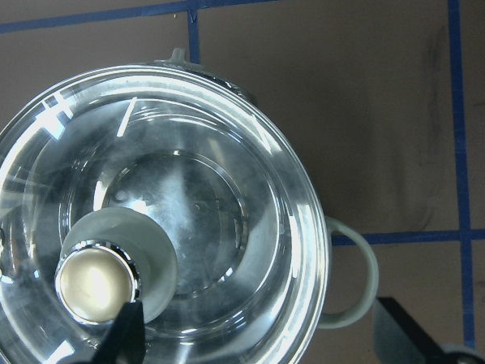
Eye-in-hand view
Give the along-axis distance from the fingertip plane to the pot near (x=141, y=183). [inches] Something like 6.7 inches.
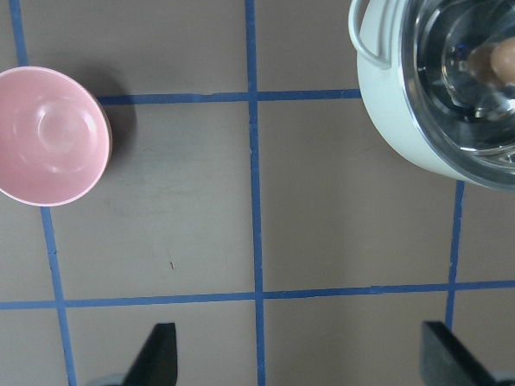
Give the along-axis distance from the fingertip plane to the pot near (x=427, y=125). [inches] Something like 6.8 inches.
